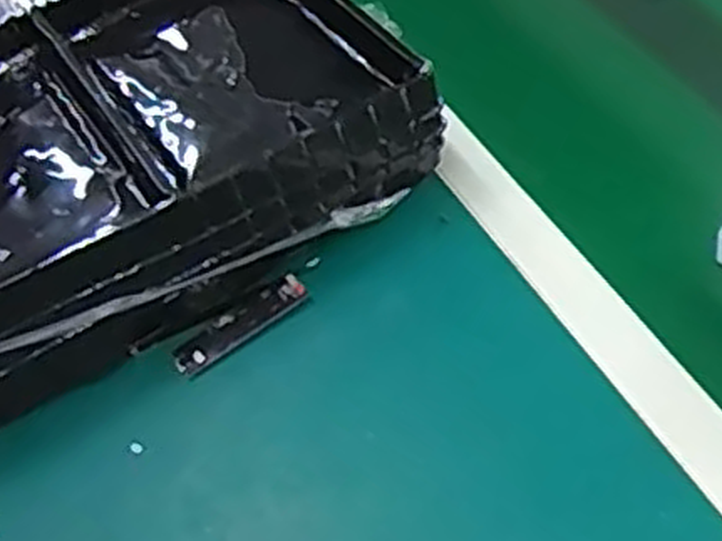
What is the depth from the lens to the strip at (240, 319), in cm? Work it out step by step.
Opposite edges: (175, 367), (303, 282)
Physical span parallel to the image plane ≈ 9.8 cm
Span in the image = √((303 - 175)² + (367 - 282)²) = 154 px
Focal length ≈ 990 px
Distance from the camera = focal length · physical span / span in the image = 990 · 9.8 / 154 = 63.0 cm
